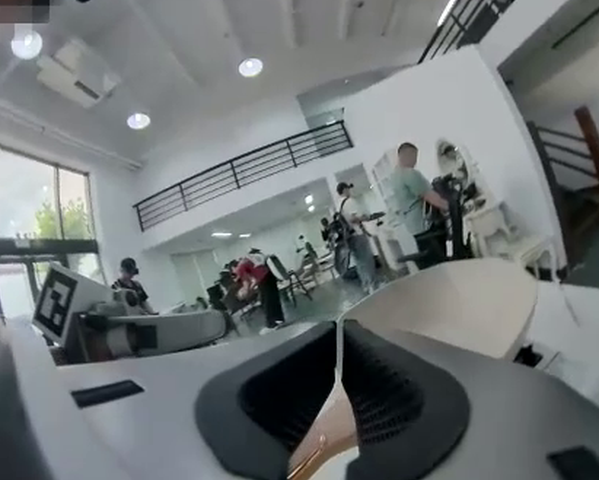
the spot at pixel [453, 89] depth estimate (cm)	141.6
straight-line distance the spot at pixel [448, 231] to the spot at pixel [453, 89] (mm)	1367
